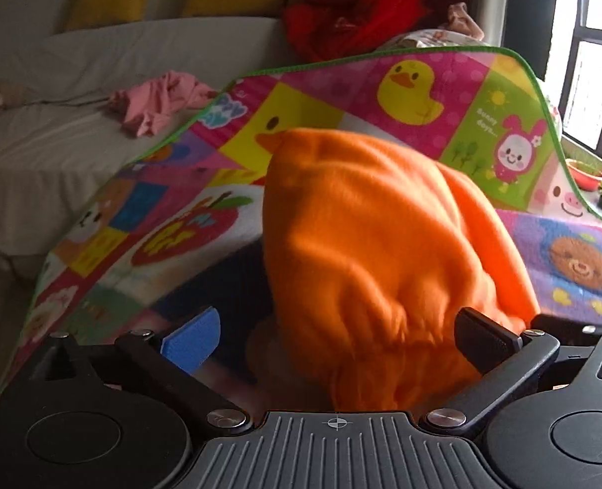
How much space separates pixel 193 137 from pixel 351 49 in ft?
1.629

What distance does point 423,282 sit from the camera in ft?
0.623

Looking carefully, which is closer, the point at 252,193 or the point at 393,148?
the point at 393,148

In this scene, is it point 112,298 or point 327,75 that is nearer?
point 112,298

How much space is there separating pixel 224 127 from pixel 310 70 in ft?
0.707

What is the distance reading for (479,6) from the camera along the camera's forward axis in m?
0.778

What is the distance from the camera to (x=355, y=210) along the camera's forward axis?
21.6cm

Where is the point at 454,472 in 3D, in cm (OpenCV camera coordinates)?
(2.3, 3.6, 4.7)

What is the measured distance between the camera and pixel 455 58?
545 millimetres

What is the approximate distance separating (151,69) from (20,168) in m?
0.622

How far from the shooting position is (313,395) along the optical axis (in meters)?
0.198

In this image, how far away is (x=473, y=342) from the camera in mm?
114

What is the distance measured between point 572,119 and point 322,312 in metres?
3.435

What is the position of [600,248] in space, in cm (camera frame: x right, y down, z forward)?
(34.1, 1.2, 32.6)

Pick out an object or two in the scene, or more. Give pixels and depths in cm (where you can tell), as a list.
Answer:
- cartoon play mat (579, 260): 31.3 cm
- orange garment (385, 260): 20.3 cm
- pink garment (155, 105)
- sofa (86, 100): 106.9 cm

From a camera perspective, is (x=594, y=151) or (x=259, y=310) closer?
(x=259, y=310)

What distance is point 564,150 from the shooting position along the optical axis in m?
2.445

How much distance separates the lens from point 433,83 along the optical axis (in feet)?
1.844
